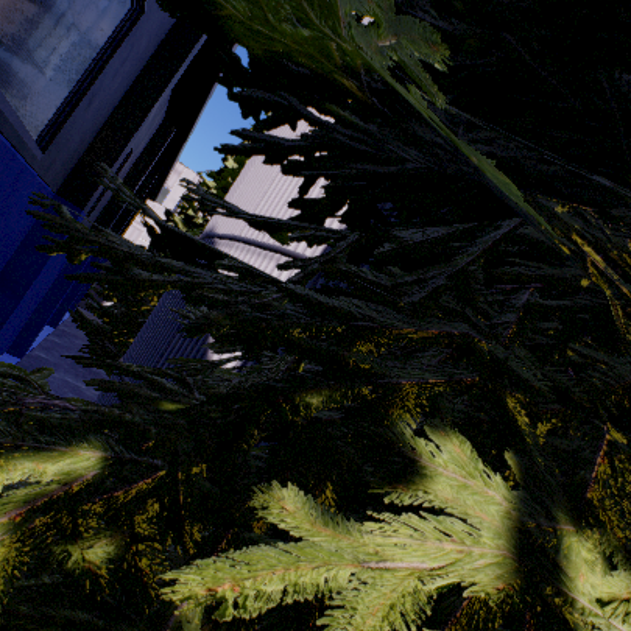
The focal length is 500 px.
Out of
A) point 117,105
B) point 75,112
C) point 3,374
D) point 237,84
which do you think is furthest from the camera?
point 117,105

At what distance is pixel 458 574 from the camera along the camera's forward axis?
50.2 inches

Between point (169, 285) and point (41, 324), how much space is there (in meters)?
17.5

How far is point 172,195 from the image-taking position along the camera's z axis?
46085mm

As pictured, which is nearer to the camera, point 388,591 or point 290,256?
point 388,591

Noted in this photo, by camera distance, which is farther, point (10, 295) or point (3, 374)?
point (10, 295)

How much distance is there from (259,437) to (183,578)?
1766 mm

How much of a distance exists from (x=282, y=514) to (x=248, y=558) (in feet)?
0.65

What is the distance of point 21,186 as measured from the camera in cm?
733

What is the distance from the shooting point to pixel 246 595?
1.09 m

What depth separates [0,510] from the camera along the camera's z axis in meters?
1.99

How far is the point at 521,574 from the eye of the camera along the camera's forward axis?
1325 mm

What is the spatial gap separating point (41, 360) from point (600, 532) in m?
21.6

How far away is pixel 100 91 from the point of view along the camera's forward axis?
320 inches

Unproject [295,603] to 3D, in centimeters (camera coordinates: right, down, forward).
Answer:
(-7, 122, 209)

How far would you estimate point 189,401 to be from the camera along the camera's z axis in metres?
3.26

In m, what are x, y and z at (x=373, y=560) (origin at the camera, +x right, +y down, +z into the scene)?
(0.16, 0.64, 1.27)

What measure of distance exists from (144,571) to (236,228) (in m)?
7.54

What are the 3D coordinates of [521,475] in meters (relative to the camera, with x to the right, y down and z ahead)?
(0.80, 0.63, 1.83)

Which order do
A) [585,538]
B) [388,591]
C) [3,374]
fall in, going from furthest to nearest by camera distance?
[3,374], [585,538], [388,591]

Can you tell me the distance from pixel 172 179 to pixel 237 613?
48375 millimetres

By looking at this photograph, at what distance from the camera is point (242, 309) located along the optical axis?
2624 mm

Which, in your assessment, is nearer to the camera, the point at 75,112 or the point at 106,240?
the point at 106,240
